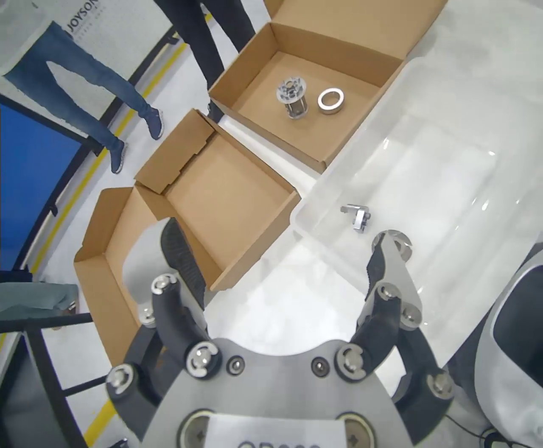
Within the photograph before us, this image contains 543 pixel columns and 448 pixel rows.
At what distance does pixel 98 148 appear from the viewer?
5.450 feet

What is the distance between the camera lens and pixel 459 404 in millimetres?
647

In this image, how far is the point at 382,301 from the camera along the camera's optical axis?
3.11 inches

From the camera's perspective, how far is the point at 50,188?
1.543m

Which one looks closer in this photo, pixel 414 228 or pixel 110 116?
pixel 414 228

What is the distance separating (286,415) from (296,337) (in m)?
0.307

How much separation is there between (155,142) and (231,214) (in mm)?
1438

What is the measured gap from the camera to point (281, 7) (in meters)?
0.398

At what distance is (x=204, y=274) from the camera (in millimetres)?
346

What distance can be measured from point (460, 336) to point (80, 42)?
2.234 m

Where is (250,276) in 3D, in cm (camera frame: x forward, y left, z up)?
(37.1, 2.9, -9.4)

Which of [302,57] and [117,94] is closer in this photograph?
[302,57]

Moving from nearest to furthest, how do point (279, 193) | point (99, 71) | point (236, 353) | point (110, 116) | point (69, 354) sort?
point (236, 353)
point (279, 193)
point (99, 71)
point (69, 354)
point (110, 116)

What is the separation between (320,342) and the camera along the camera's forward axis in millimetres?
312

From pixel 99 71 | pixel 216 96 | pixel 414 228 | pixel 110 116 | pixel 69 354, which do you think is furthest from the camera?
pixel 110 116

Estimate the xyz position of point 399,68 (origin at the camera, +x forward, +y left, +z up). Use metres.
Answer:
(0.288, -0.202, 0.237)

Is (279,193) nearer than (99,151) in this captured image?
Yes

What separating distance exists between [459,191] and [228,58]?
167.2 centimetres

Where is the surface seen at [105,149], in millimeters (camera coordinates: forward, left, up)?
(1633, 1343, 639)

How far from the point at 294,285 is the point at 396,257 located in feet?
0.843

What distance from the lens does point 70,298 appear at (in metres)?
1.350

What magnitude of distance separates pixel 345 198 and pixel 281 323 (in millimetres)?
234

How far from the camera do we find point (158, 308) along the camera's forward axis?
0.078 m
